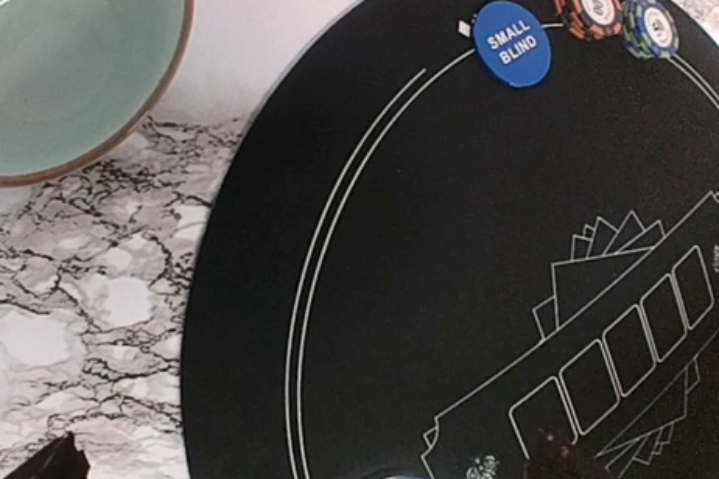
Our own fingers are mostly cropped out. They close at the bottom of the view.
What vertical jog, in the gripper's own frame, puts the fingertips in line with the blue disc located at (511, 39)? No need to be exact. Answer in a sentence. In the tool frame, the up-or-down offset from the tool line to the blue disc located at (511, 39) is 0.06 metres up.
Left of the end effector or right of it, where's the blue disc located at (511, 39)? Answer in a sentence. Relative to the gripper, the blue disc located at (511, 39) is on the right.
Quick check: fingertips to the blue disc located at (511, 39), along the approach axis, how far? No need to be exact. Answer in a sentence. The remaining forward travel before the fingers are even with the blue disc located at (511, 39) is 0.20 metres.
